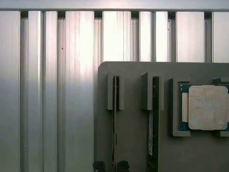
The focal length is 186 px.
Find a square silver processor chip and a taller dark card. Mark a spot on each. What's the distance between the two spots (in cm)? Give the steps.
Square silver processor chip: pixel (206, 108), depth ≈ 17.8 cm
Taller dark card: pixel (154, 125), depth ≈ 17.1 cm
Difference in the image plane ≈ 5.5 cm
Depth difference = 17.8 - 17.1 = 0.7 cm
Straight-line distance = sqrt(difference in the image plane^2 + depth difference^2) = sqrt(5.5^2 + 0.7^2) = 5.5 cm
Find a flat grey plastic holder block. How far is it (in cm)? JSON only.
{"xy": [136, 149], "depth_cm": 19.1}
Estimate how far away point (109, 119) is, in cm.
19.3
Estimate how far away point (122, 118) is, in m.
0.191
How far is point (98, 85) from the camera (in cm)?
19.5
